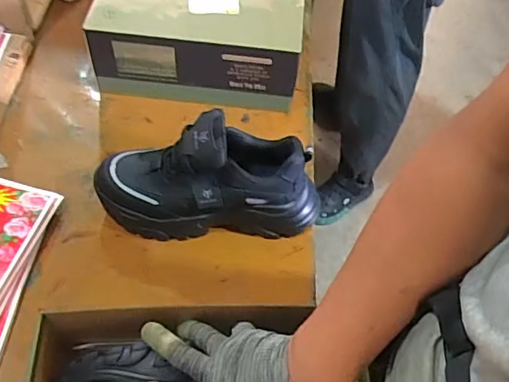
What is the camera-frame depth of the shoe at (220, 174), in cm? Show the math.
Opposite edges: (94, 188), (314, 183)
Real span across the line of sight: about 29.0 cm
Span in pixels = sqrt((314 - 94)^2 + (188 - 183)^2) = 220 px
Focal length: about 510 px
Depth = focal length * real span / span in pixels = 510 * 29.0 / 220 = 67.2 cm
